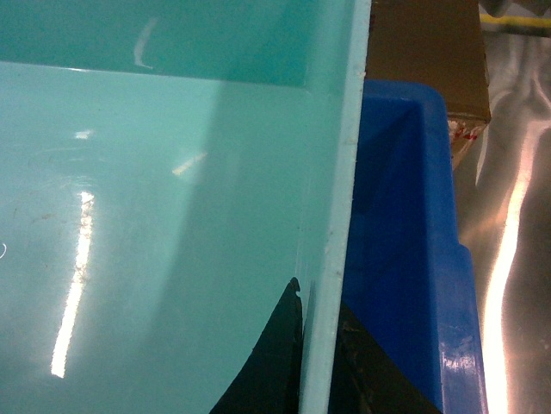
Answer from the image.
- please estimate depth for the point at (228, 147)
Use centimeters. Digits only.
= 17.5
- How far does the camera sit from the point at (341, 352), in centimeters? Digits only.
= 7.2
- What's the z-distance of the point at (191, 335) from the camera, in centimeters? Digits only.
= 15.0
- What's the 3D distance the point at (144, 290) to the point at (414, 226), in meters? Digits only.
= 0.148
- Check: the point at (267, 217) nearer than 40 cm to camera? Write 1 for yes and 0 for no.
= 1
